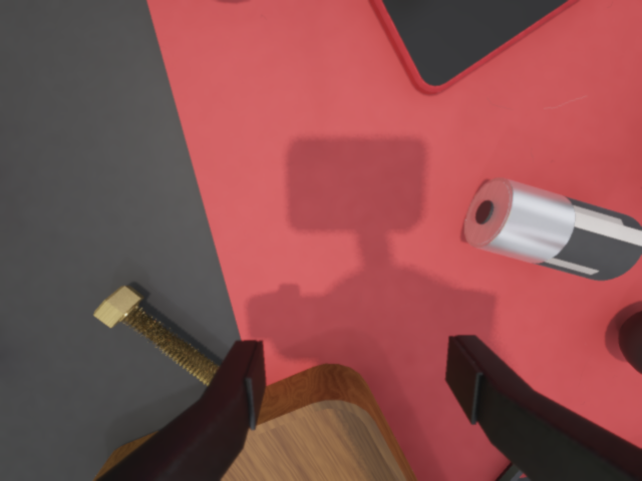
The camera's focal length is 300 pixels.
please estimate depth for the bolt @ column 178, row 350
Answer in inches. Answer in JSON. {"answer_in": 6.4}
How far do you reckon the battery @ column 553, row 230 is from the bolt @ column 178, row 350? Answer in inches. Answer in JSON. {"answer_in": 7.3}
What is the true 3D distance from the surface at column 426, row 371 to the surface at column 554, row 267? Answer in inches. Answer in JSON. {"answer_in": 3.5}
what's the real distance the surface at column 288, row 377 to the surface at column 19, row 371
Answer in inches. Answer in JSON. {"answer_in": 6.3}
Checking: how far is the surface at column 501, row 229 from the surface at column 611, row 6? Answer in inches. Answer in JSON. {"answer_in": 4.3}
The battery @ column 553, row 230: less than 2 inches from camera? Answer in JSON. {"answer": false}
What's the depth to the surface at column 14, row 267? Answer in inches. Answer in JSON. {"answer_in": 6.4}
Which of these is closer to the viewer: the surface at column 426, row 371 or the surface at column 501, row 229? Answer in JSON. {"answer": "surface at column 501, row 229"}
